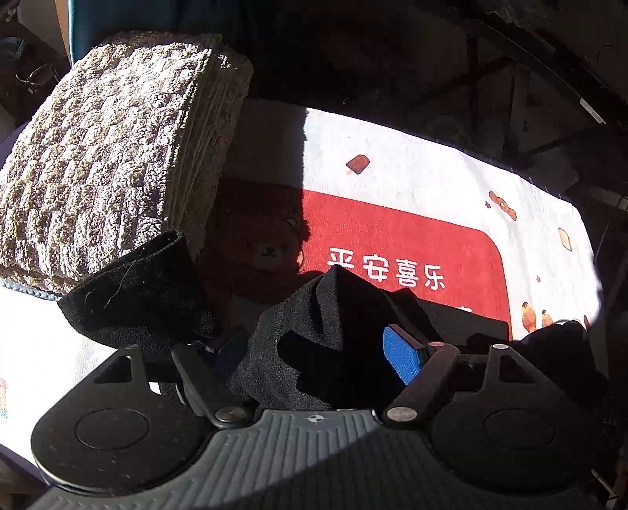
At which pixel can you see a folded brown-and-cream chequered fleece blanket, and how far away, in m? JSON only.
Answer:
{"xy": [110, 157], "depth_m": 0.179}

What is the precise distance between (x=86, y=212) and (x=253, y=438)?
0.19 metres

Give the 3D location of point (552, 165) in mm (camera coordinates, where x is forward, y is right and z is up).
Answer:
(437, 498, 198)

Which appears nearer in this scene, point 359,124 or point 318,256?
point 318,256

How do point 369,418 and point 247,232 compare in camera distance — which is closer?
point 369,418

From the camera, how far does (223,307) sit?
0.23 meters

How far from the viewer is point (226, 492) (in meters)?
0.04

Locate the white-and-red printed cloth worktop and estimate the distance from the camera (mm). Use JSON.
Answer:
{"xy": [412, 184], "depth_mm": 339}

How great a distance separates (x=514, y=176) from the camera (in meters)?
0.42

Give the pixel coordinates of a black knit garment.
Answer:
(334, 314)

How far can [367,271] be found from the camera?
10.91 inches

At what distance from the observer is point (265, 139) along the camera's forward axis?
0.32m

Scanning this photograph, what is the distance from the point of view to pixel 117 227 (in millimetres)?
164

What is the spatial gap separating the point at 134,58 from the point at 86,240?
0.25 meters

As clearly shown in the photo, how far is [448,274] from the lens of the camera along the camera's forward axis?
297mm

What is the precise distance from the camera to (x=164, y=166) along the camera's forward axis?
0.629 feet

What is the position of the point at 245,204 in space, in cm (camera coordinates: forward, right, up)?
(27.8, -6.8, 5.4)

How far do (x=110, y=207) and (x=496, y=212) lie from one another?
0.45 metres

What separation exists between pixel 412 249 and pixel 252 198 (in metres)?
0.17
